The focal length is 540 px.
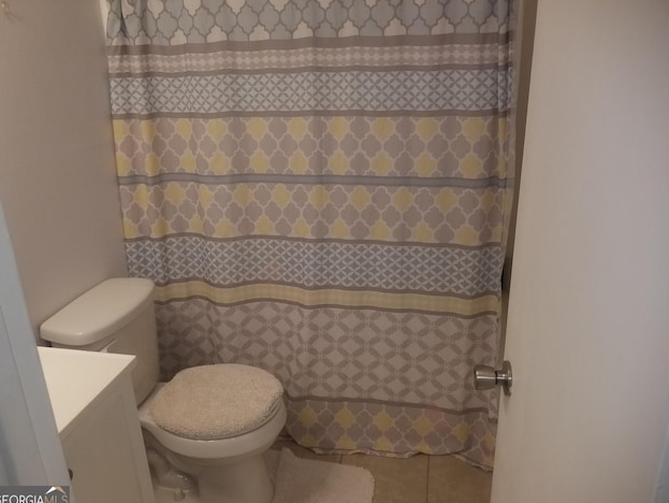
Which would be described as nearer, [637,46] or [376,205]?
[637,46]

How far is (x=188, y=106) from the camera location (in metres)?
1.98

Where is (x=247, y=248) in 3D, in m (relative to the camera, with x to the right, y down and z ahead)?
(-0.34, -0.01, 2.10)

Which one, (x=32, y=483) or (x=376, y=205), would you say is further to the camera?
(x=376, y=205)

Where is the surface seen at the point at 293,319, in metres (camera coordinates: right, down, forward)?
(-0.16, 0.27, 2.14)

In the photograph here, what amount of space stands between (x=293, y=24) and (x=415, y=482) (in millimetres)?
1745

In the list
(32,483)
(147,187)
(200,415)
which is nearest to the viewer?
(32,483)

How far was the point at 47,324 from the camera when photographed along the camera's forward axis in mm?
1645

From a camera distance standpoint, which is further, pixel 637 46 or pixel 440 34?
pixel 440 34

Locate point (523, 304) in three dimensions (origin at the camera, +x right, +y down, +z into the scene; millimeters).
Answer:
(328, 92, 929)

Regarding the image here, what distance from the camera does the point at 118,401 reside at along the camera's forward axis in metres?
1.33

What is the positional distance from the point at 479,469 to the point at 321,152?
4.54 ft

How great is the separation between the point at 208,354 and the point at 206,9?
1.34 meters

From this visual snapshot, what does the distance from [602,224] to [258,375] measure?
1.54 meters

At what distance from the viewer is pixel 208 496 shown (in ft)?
6.22

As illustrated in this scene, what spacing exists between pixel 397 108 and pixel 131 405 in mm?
1241

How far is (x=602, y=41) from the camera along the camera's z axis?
543 mm

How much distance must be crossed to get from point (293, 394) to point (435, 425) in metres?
0.59

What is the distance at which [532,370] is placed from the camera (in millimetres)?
841

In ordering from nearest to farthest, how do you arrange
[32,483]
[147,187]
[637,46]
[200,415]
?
[637,46]
[32,483]
[200,415]
[147,187]

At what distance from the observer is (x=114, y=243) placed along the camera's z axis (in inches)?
81.5

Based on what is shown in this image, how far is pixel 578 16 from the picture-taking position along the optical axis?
2.07 feet

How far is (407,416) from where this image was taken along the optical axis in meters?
2.17
